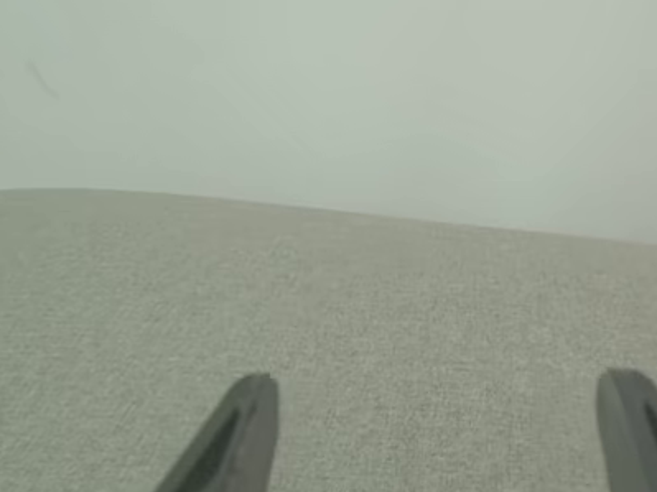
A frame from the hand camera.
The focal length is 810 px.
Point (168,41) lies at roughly 630 mm from the camera.
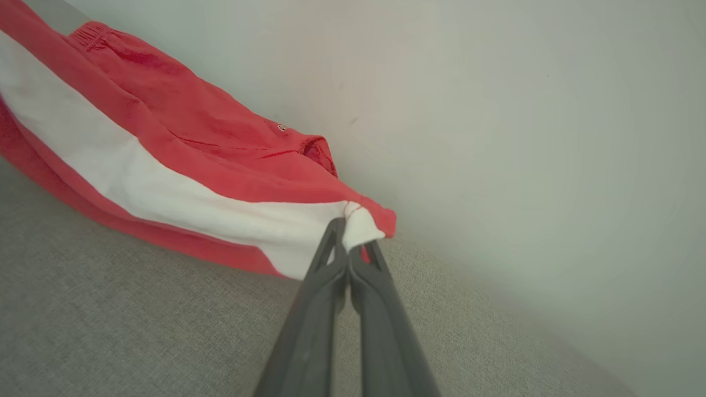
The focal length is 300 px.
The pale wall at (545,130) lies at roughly 320 mm from the camera.
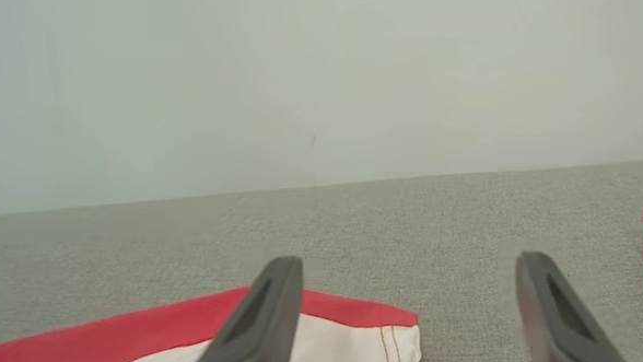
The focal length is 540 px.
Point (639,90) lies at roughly 572 mm from the camera.
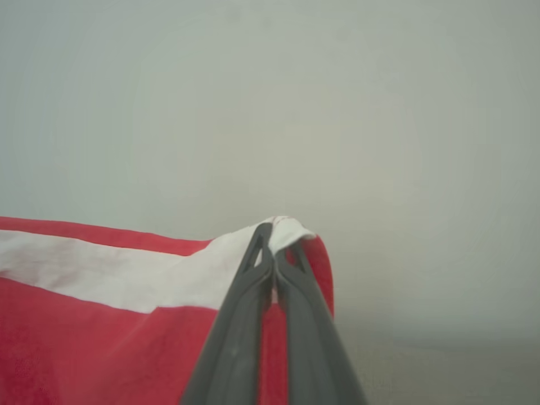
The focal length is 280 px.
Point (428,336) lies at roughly 493 mm from the camera.
